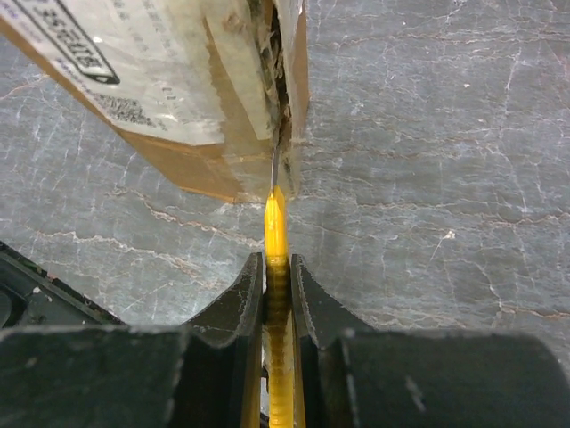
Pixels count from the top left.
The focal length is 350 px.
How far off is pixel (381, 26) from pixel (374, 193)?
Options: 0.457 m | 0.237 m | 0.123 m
0.123 m
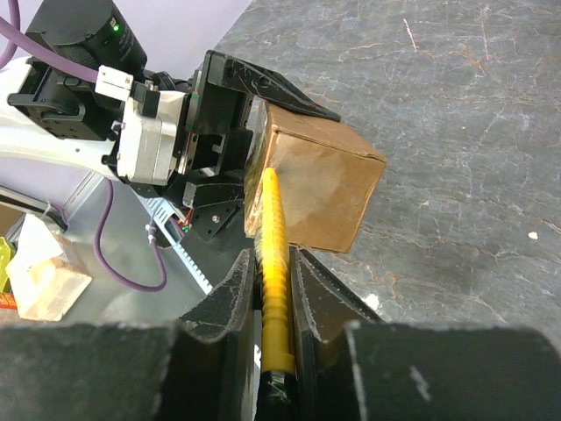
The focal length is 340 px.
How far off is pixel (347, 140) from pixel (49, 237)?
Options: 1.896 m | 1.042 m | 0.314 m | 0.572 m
0.572 m
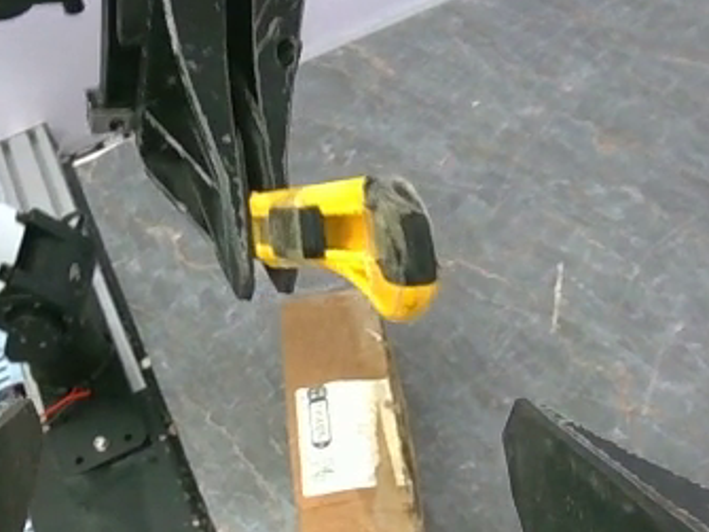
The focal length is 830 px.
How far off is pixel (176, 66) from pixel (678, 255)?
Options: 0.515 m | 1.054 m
0.515 m
